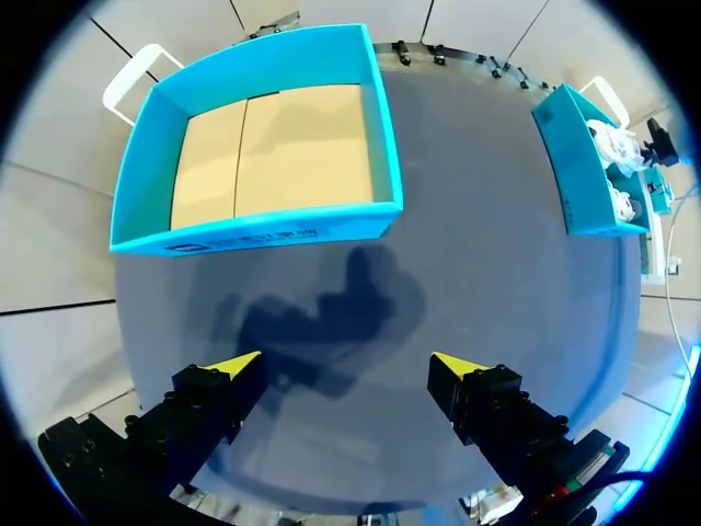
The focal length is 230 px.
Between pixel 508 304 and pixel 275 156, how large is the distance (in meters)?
0.447

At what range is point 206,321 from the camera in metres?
0.324

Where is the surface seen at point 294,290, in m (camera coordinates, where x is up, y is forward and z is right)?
(-0.032, 0.322, -0.076)

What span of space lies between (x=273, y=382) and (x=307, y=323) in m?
0.118

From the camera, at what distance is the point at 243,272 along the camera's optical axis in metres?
0.323

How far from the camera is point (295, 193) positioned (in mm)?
320

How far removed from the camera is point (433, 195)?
32.0cm

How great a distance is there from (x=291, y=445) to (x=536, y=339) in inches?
19.30

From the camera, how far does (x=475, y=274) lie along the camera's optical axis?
31.7 cm

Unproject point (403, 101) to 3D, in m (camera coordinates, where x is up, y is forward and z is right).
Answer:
(0.295, 0.323, 0.098)

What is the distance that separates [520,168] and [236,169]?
1.672ft

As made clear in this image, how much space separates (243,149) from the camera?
321 mm

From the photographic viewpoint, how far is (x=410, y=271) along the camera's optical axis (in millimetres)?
319

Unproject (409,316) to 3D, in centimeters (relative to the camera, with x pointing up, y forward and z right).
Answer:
(-6.8, 31.8, 8.7)

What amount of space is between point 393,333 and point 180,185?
0.446 metres

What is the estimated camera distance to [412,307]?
1.044ft

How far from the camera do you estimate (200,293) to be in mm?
325

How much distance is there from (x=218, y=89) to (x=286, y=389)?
529 millimetres
